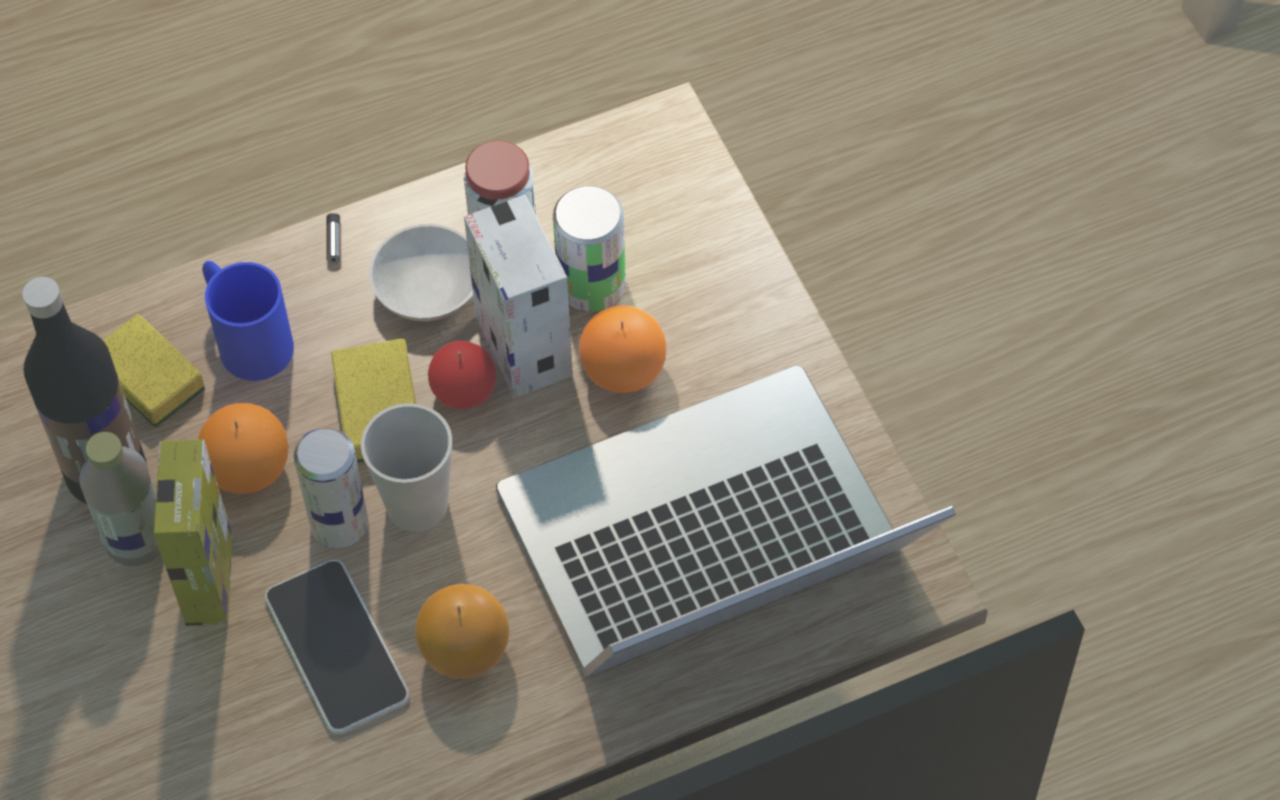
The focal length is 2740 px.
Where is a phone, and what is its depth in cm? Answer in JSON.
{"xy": [337, 647], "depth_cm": 242.4}
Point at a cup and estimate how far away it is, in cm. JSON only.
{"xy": [410, 456], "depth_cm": 248.8}
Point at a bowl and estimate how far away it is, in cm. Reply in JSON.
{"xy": [422, 272], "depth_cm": 263.2}
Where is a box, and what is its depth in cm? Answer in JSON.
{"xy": [193, 532], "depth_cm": 229.6}
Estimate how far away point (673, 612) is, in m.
2.432
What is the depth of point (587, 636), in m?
2.422
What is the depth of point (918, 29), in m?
3.628
